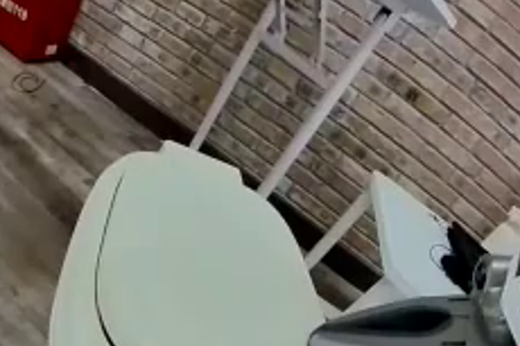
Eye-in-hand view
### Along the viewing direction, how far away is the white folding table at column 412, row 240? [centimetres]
Approx. 48.2 cm

